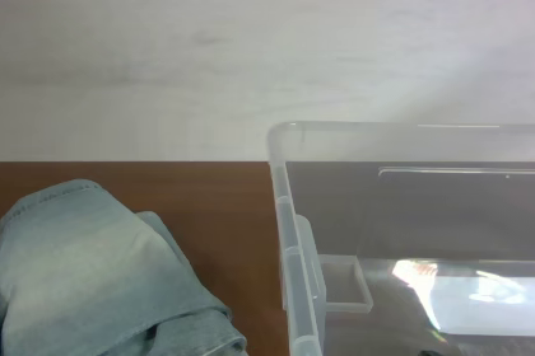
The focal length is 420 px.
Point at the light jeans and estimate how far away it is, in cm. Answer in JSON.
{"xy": [125, 343], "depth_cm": 26.0}
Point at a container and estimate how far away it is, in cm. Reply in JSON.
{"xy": [450, 221], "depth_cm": 37.8}
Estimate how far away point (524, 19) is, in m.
0.512
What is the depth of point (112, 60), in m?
0.555
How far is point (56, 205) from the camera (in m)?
0.382
